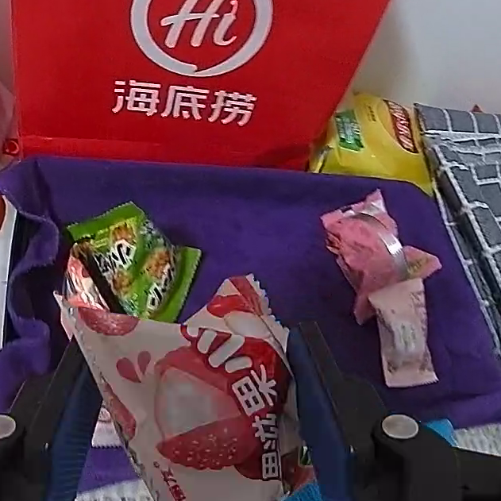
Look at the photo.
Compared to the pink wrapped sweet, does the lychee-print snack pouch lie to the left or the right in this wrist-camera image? left
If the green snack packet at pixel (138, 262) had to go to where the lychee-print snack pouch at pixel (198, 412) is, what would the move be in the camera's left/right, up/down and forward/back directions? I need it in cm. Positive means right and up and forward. [+3.5, -1.2, -18.9]
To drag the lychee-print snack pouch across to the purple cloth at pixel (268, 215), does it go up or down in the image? up
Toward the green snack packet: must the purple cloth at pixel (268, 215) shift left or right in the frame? left
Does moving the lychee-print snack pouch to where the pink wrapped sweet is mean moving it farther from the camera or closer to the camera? farther
